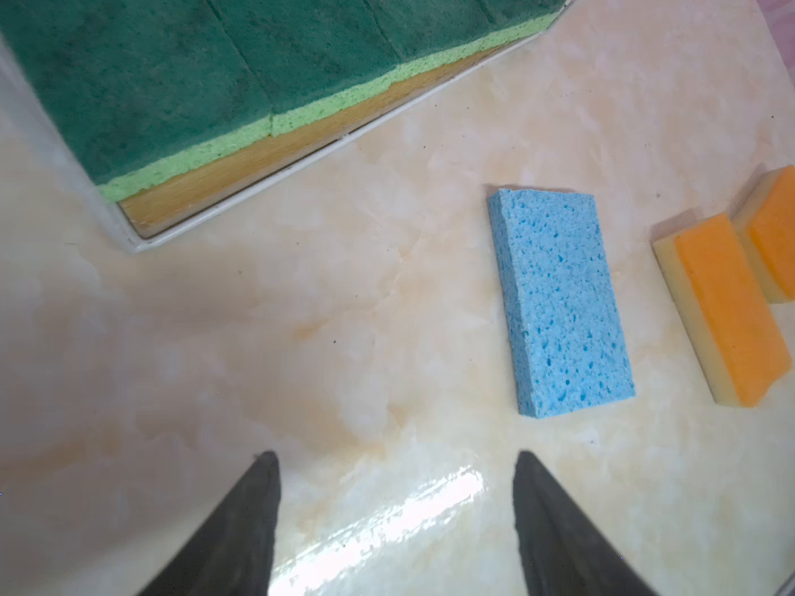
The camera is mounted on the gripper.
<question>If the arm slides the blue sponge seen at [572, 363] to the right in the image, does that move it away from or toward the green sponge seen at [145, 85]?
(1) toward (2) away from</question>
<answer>(2)</answer>
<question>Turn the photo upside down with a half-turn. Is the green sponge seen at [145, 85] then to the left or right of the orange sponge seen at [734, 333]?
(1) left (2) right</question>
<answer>(2)</answer>
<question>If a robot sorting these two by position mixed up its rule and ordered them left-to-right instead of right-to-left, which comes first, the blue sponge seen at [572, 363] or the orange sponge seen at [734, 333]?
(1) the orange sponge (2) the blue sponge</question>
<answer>(2)</answer>
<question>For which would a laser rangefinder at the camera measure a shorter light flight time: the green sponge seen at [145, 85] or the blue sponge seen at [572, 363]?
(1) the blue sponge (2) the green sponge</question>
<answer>(2)</answer>
